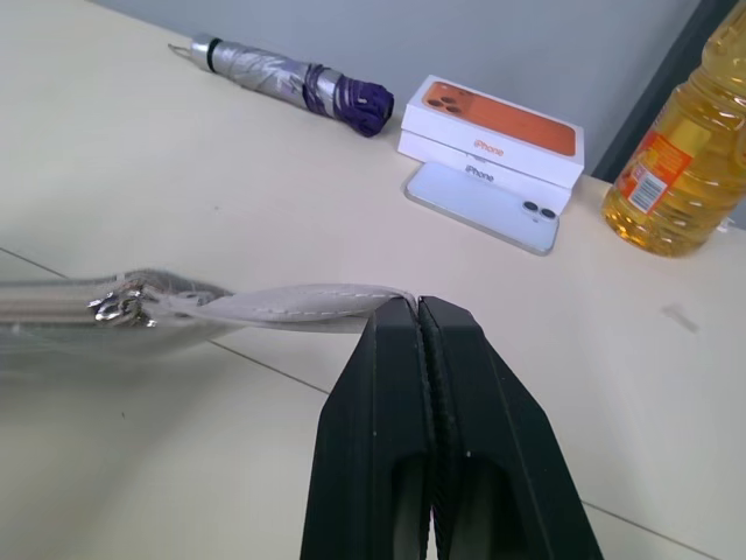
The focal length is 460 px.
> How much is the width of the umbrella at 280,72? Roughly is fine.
My estimate is 5 cm.
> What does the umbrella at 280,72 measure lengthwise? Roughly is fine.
Probably 25 cm.
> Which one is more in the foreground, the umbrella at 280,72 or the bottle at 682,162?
The bottle.
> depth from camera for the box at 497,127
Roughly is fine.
Close to 47 cm.
